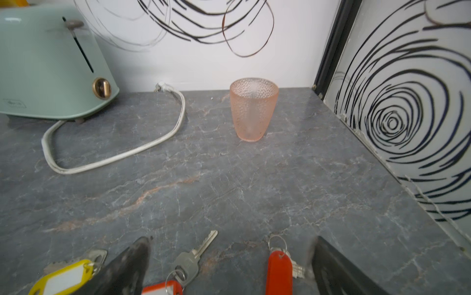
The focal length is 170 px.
Query: Am I, at my fingertips, closer than 5 centimeters to the silver key? Write 1 for yes and 0 for no.
Result: 0
Query: How far apart sideways are the gripper tips and the red tag, and in what direction? In centimetres, please.
Result: Estimate: 4.3 centimeters to the right.
Query: How far away along the pointing direction is the red tag from the gripper fingertips? In centimetres, please.
Result: Approx. 2.5 centimeters.
Query: How should the TCP move vertically in its camera image, up or down, to point straight at the red tag?
Result: It has to go down to point at the red tag.
